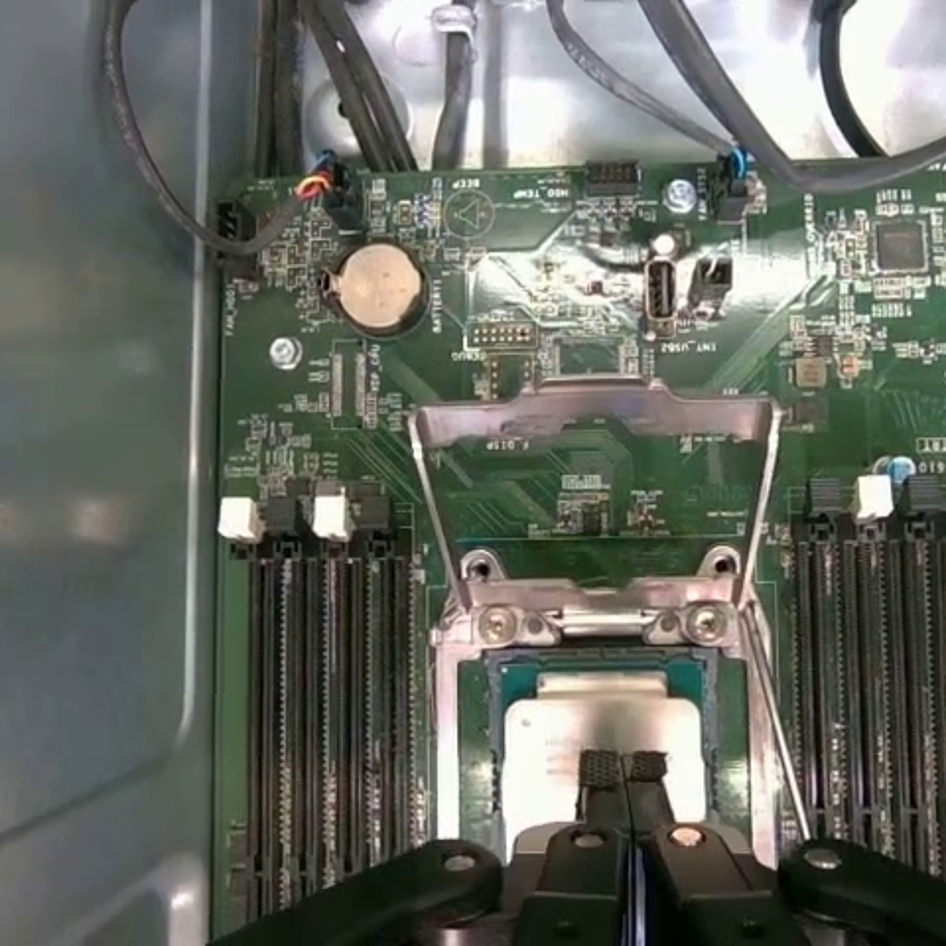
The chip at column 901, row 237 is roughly 1.2 centimetres across.
